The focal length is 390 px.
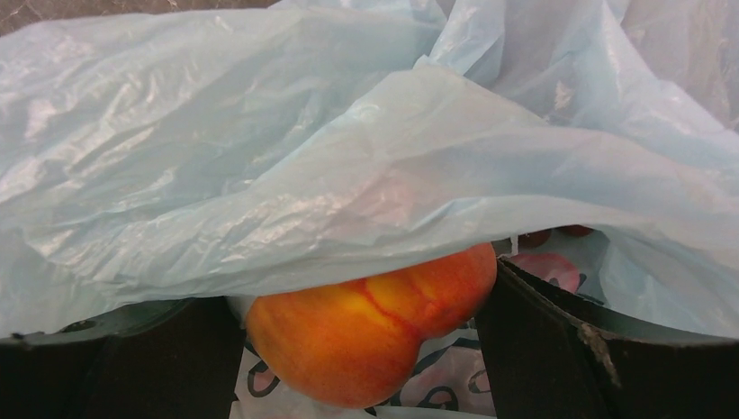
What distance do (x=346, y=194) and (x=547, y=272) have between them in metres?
0.123

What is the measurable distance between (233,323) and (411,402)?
8.8 cm

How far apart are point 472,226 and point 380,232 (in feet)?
0.061

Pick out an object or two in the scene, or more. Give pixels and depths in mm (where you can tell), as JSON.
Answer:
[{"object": "orange peach", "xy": [374, 334], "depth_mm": 90}, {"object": "bag", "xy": [256, 171]}]

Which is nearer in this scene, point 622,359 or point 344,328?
point 622,359

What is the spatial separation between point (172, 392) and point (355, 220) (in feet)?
0.181

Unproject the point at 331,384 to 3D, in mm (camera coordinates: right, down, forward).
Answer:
(-9, 41, 92)

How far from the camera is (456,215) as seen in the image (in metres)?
0.078

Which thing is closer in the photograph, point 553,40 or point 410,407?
point 410,407

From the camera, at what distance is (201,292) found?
8.4cm

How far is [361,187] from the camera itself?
0.077m

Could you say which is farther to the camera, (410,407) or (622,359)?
(410,407)

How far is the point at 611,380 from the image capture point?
6.3 cm

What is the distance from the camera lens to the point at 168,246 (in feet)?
0.263

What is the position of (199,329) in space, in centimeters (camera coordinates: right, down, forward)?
(-4.2, 3.0, 9.6)

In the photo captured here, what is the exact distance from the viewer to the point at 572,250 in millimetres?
167

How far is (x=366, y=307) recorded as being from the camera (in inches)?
3.60

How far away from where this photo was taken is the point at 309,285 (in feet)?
0.270
